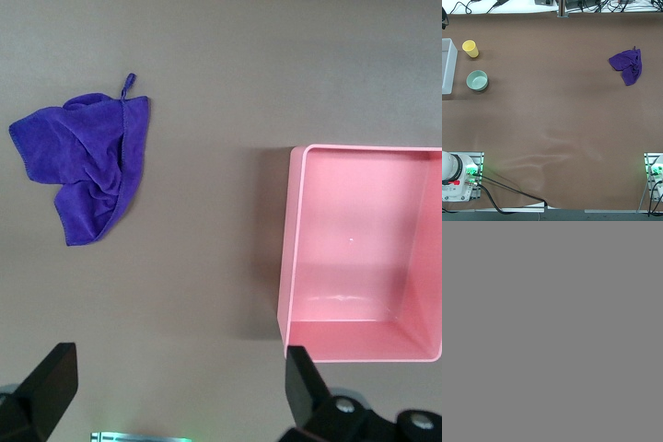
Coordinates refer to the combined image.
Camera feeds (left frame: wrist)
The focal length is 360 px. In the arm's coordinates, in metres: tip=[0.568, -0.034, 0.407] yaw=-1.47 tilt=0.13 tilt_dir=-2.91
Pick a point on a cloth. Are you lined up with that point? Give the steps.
Cloth: at (87, 166)
Spot straight below the gripper: (194, 196)
Offset right in the image ≈ -0.158 m
Offset up in the image ≈ 0.051 m
Image right, in the arm's axes = (cos(yaw), sin(yaw)) = (cos(-1.47), sin(-1.47)) = (0.101, -0.995)
Image up, in the arm's axes = (-sin(yaw), cos(yaw)) = (0.995, 0.101)
Move = offset right × image right + offset up × image up = -0.158 × (0.101, -0.995) + 0.051 × (0.995, 0.101) = (0.035, 0.162) m
Target = tip + move = (0.568, -0.034) + (0.035, 0.162) = (0.603, 0.128) m
Length of the move = √(0.035² + 0.162²) = 0.166 m
Lined up (within 0.02 m)? 0.166 ≥ 0.02, so no
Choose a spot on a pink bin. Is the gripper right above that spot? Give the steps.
Pink bin: at (294, 240)
Spot straight below the gripper: (194, 196)
Offset right in the image ≈ 0.143 m
Offset up in the image ≈ -0.054 m
Image right, in the arm's axes = (cos(yaw), sin(yaw)) = (cos(-1.47), sin(-1.47)) = (0.101, -0.995)
Image up, in the arm's axes = (-sin(yaw), cos(yaw)) = (0.995, 0.101)
Move = offset right × image right + offset up × image up = 0.143 × (0.101, -0.995) + (-0.054) × (0.995, 0.101) = (-0.039, -0.148) m
Target = tip + move = (0.568, -0.034) + (-0.039, -0.148) = (0.529, -0.182) m
Length of the move = √((-0.039)² + (-0.148)²) = 0.153 m
Lined up (within 0.02 m)? 0.153 ≥ 0.02, so no
